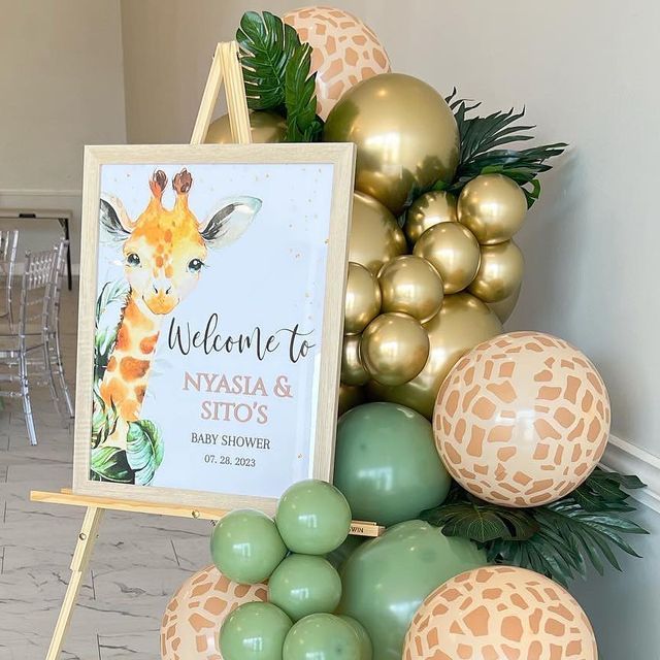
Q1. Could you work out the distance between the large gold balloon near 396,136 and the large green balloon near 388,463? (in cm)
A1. 62.2cm

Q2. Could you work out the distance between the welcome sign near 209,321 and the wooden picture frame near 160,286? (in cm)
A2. 11.3cm

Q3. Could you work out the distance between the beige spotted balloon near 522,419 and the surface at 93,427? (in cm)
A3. 79.7cm

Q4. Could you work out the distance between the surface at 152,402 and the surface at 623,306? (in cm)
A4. 86.7cm

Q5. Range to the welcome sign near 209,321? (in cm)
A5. 242.3cm

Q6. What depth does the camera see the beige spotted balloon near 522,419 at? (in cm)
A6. 221.2cm

